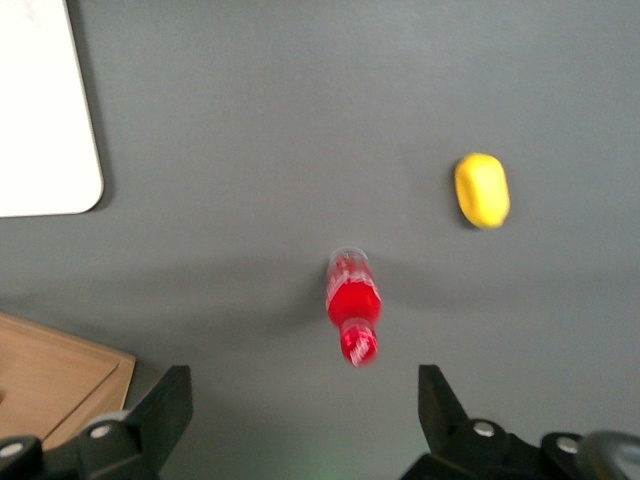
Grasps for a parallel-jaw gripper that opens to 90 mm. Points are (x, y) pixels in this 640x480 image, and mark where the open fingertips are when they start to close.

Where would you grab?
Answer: [[326, 348], [391, 325]]

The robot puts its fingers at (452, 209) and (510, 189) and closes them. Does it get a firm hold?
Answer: Yes

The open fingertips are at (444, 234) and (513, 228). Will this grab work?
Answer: No

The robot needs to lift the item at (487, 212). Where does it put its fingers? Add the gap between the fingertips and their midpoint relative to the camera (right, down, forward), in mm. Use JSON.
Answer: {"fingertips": [[450, 198], [507, 182]], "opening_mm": 66, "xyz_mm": [174, -57, 433]}

